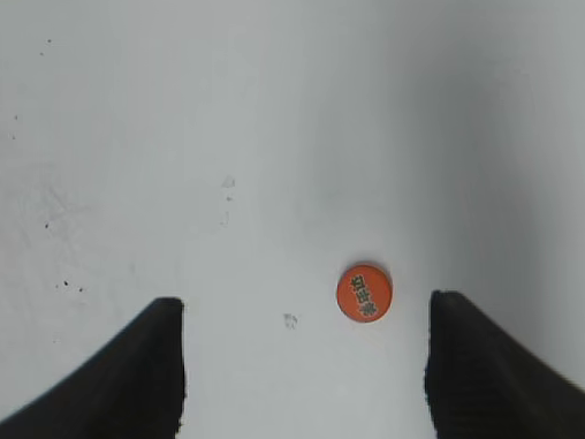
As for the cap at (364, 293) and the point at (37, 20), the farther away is the point at (37, 20).
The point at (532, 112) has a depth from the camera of 28 centimetres.
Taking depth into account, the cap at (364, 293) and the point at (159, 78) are 16 centimetres apart.
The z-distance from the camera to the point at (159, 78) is 32 centimetres.
